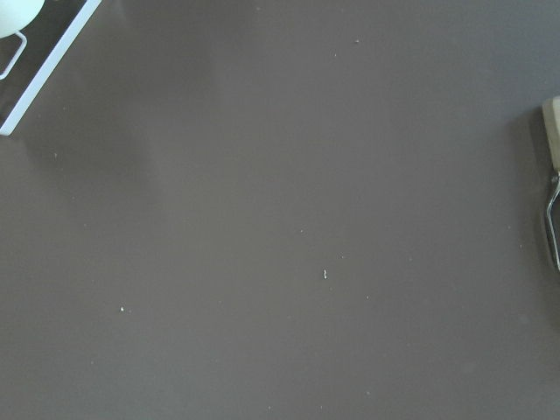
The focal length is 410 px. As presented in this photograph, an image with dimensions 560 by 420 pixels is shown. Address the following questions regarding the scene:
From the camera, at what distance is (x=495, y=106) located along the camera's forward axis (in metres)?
0.350

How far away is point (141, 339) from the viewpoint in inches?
14.55

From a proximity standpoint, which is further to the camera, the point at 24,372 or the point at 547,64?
the point at 24,372

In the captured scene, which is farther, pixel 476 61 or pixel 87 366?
pixel 87 366

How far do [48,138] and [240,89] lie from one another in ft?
0.581

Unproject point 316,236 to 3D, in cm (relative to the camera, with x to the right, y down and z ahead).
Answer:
(3.2, 2.1, 36.0)

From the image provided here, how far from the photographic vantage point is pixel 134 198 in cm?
36.3

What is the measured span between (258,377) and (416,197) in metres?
0.214

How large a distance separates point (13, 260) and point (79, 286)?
0.065 m

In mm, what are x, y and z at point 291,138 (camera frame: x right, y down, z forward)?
(10, -65, 356)

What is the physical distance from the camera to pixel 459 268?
0.357 meters

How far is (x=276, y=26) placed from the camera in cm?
35.2

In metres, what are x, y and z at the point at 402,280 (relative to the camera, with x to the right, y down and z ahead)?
(0.107, 0.060, 0.359)

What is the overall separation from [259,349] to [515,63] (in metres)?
0.335

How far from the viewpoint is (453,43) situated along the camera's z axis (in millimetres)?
348

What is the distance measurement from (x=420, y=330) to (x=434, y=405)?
0.070m

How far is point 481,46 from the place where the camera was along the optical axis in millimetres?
348

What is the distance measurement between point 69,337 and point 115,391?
0.065 metres

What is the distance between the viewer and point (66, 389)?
0.374 m

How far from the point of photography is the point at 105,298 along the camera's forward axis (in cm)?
36.9
